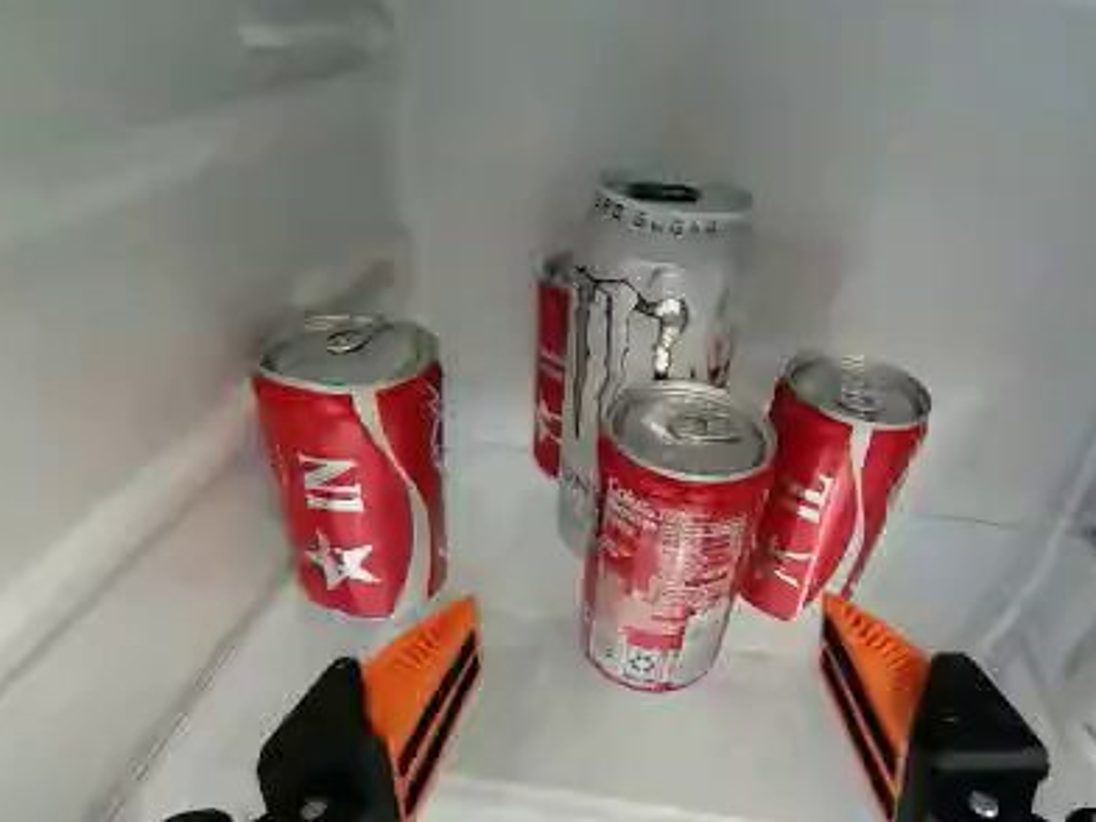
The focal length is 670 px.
Q: Grasp planning: width of the small red can at pixel (683, 454)? Roughly is fine.
A: 5 cm
Q: From the image, estimate how long the small red can at pixel (683, 454) really is. Roughly is fine.
A: 11 cm
Q: Distance of the small red can at pixel (683, 454) from the lens? Roughly is fine.
A: 20 cm
